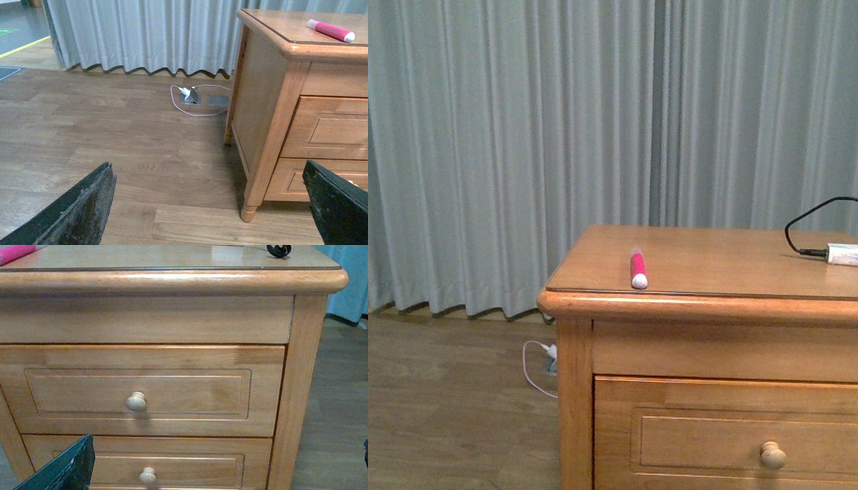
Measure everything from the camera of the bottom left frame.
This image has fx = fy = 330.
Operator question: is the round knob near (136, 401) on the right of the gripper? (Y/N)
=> N.
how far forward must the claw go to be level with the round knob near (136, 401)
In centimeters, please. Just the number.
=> 26.5
